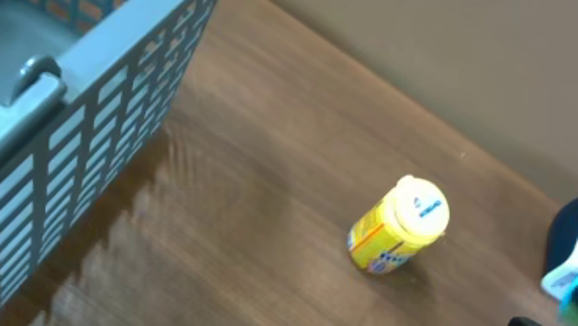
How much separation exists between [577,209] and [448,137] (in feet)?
0.534

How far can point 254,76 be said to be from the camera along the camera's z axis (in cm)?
59.8

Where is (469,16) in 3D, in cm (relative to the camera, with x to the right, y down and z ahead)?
(20.4, -16.7, 59.7)

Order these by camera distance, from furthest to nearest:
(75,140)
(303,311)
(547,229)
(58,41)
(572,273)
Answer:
(547,229) → (572,273) → (58,41) → (303,311) → (75,140)

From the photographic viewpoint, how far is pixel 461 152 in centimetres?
65.2

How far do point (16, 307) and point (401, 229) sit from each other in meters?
0.313

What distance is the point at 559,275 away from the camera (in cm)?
55.2

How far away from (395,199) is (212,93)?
237mm

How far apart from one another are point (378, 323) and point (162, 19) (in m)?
0.367

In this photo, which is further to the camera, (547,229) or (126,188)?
(547,229)

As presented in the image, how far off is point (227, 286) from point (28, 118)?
0.316m

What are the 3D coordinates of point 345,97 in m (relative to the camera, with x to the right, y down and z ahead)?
(0.068, -0.080, 0.634)

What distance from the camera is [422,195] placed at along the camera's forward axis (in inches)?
17.40

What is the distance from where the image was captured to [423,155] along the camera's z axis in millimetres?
626

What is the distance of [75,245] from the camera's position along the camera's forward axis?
409 mm

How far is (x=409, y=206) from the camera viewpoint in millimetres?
434

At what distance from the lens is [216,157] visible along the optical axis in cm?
51.3

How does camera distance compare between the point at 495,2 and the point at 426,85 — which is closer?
the point at 495,2

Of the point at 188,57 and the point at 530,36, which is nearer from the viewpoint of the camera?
the point at 188,57

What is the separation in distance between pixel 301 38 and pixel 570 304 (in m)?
0.421

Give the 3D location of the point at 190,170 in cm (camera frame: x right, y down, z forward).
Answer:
(-9.7, 0.7, 49.2)

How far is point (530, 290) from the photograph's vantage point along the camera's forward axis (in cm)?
56.7

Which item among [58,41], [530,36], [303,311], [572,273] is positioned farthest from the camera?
[530,36]
